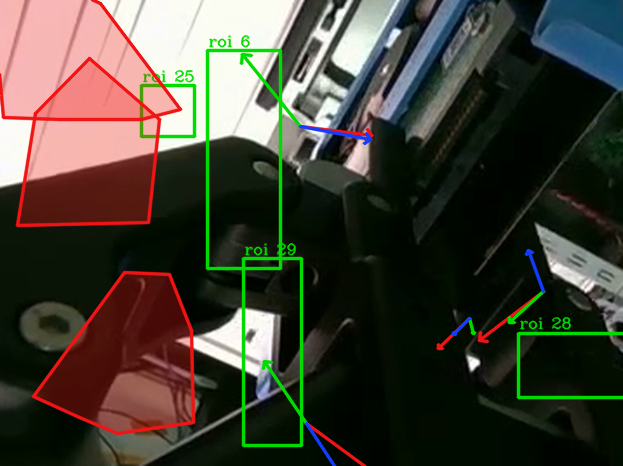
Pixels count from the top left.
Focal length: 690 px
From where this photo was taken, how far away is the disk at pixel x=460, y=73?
About 13.7 centimetres.
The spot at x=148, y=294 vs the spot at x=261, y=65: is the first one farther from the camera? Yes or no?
No.
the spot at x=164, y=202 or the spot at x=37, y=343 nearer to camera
The spot at x=37, y=343.
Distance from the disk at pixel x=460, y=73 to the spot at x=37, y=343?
About 9.8 centimetres.
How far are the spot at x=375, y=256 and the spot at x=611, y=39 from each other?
About 5.6 centimetres.
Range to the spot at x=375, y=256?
About 9.9 centimetres.
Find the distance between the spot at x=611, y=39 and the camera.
About 11.1 centimetres.
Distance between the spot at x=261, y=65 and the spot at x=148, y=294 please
About 46.8 centimetres.
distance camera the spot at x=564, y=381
About 9.8 centimetres.
